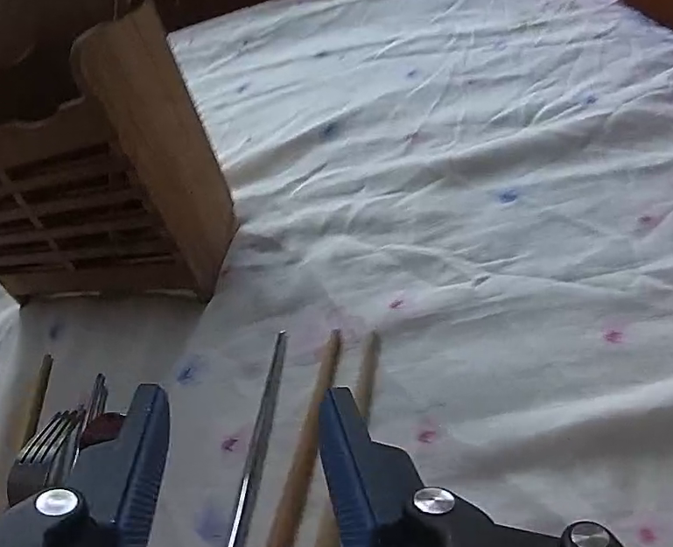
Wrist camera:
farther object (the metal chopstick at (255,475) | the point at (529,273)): The point at (529,273).
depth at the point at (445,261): 24 centimetres.
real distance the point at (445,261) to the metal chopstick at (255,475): 12 centimetres.
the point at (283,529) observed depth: 17 centimetres.
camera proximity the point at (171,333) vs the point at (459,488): The point at (459,488).
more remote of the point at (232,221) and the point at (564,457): The point at (232,221).
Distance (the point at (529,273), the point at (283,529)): 14 centimetres.
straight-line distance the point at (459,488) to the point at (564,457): 4 centimetres.
